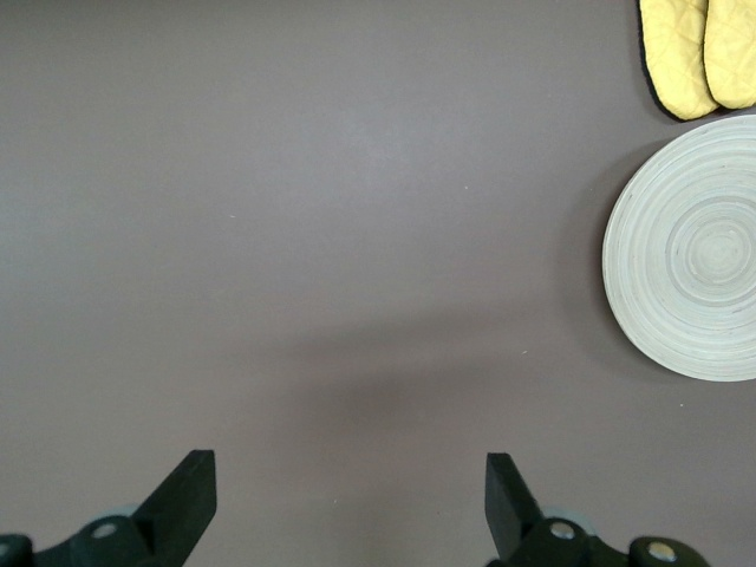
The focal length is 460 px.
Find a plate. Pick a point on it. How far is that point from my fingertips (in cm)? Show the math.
Where the fingertips would meet: at (352, 461), depth: about 16.4 cm
Plate: at (680, 230), depth: about 52.5 cm
Forward = object depth - fingertip depth = 52.5 - 16.4 = 36.1 cm
Right of the fingertips: about 35.7 cm
Down from the fingertips: about -12.9 cm
Straight-line distance = sqrt(forward^2 + right^2 + down^2) = sqrt(36.1^2 + 35.7^2 + (-12.9)^2) = 52.4 cm
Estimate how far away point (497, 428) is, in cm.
57.9
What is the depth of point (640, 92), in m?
0.517
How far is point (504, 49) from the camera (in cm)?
51.3
